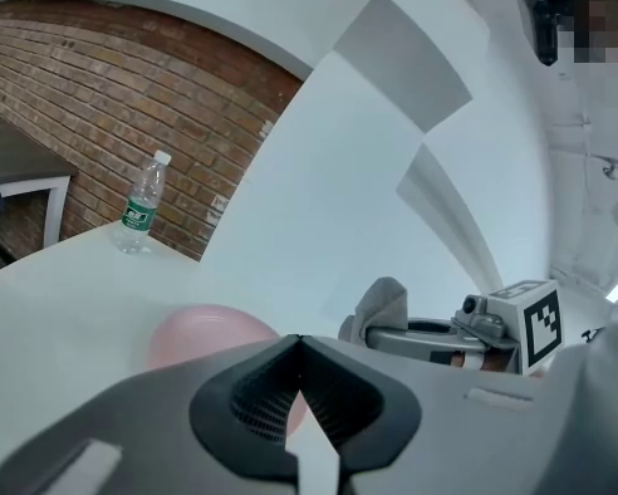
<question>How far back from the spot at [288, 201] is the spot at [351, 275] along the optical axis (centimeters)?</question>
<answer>16.4</answer>
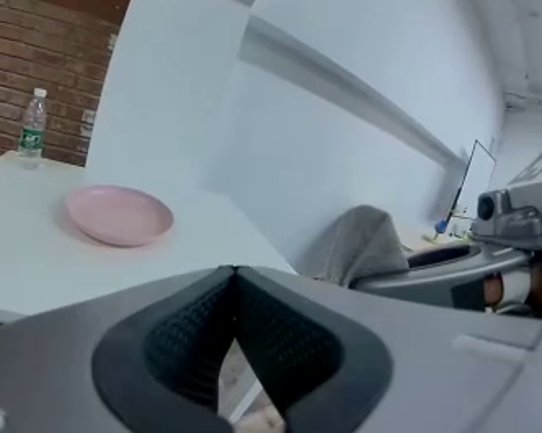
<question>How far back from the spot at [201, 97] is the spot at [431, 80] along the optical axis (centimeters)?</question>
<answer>89.6</answer>
